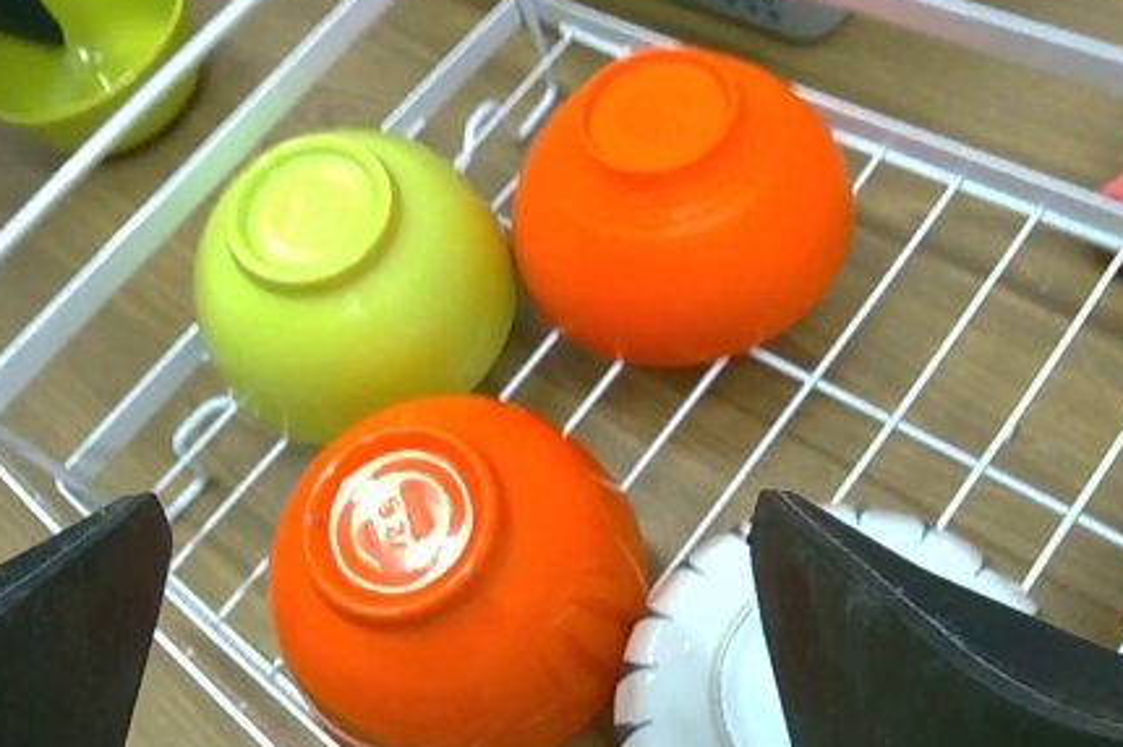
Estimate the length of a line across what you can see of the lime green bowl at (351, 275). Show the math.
True size ≈ 9.9 cm
Edges: (202, 328), (497, 223)
Apparent size = √((497 - 202)² + (328 - 223)²) = 313 px
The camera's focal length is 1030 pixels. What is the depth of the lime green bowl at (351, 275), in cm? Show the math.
Depth = focal length · true size / apparent size = 1030 · 9.9 / 313 = 32.6 cm
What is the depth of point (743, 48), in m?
0.434
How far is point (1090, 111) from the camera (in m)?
0.377
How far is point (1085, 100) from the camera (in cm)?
38.0
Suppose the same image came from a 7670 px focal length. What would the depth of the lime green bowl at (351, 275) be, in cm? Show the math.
Depth = focal length · true size / apparent size = 7670 · 9.9 / 313 = 242.6 cm
